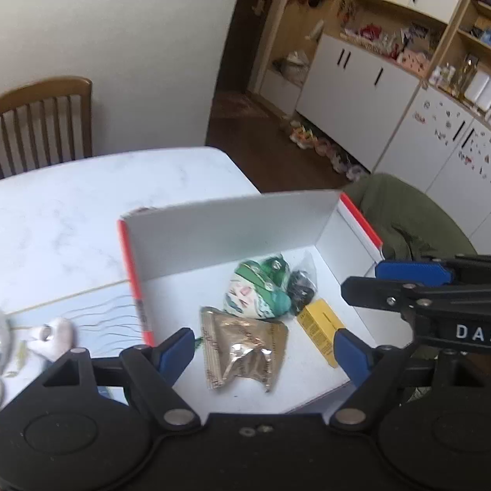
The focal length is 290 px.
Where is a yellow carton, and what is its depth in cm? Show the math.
Position in the image: (318, 320)
Edge pixels: (313, 342), (341, 322)
Size in pixels = sqrt((341 - 313)^2 + (342 - 322)^2) = 34 px
Real size ≈ 4.1 cm
Depth = focal length * real size / size in pixels = 290 * 4.1 / 34 = 35.0 cm
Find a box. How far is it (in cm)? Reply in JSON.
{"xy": [182, 254], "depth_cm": 32.8}
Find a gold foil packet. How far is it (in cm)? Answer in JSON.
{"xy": [238, 347], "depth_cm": 27.1}
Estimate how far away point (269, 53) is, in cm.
233.2
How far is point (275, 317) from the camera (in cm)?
35.1
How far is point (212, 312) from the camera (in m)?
0.31
